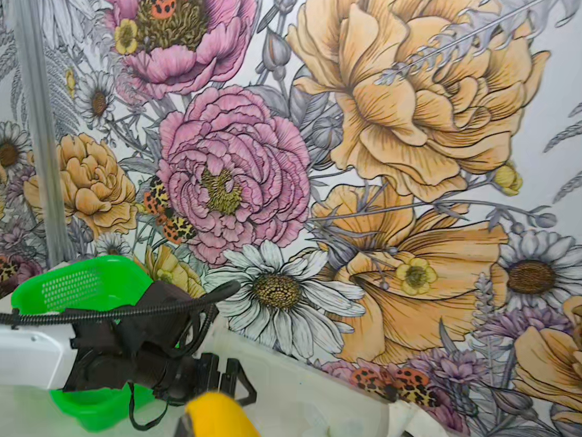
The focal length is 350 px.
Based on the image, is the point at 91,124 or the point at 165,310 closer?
the point at 165,310

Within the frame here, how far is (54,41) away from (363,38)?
64.2cm

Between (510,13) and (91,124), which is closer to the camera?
(510,13)

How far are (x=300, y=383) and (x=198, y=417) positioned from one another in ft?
2.23

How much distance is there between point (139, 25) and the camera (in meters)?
0.63

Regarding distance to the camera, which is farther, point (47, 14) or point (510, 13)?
point (47, 14)

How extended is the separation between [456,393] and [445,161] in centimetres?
39.4

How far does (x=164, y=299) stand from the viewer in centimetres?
40.2

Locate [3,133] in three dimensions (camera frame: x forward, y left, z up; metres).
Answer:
(0.668, 0.648, 0.184)

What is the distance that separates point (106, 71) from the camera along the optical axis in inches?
26.84

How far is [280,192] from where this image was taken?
67.4cm

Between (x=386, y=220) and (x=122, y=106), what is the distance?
0.56 m

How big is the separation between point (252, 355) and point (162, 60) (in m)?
0.59

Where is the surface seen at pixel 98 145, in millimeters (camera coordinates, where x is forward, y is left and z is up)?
(752, 456, 164)

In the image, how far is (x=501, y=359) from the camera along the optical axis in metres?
0.67

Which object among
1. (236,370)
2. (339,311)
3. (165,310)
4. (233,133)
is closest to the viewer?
(165,310)

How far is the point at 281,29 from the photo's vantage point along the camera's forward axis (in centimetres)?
58.3

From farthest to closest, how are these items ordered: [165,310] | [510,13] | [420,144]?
[420,144]
[510,13]
[165,310]

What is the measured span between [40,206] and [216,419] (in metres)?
0.98

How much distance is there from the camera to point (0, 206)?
0.69m

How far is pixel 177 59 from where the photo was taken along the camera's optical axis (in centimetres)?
63.9

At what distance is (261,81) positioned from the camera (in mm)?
616

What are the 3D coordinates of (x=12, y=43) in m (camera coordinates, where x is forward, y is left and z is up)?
(0.651, 0.601, 0.361)
